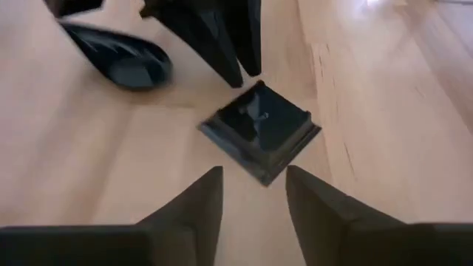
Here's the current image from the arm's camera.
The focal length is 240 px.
the rounded leaf-shaped plate @ (121, 57) distance (gripper tips) (centimeters): 13.7
the square black plate @ (260, 129) lateral position vs fingertips (centimeters): 0.6 right
